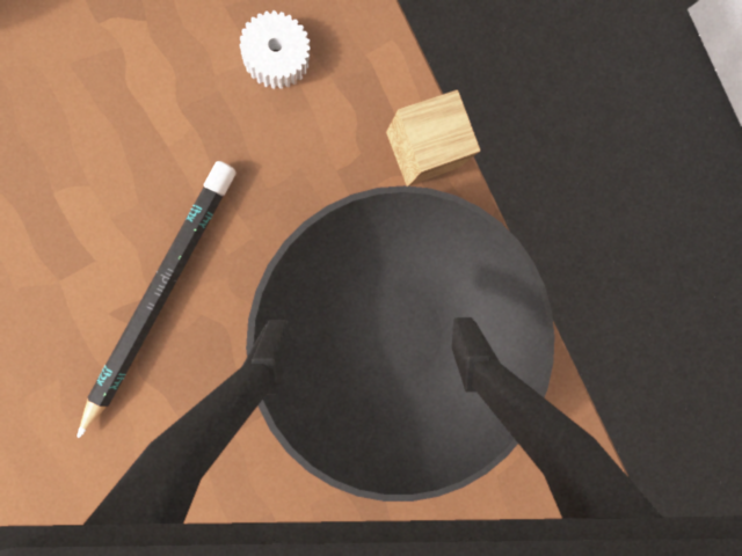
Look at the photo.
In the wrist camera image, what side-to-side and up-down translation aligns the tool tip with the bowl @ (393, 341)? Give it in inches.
0.5 inches to the right, 1.8 inches down

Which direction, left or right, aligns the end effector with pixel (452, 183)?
Right

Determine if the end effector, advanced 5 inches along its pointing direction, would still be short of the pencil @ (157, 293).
No

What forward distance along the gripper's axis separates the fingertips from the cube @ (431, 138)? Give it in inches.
3.5 inches

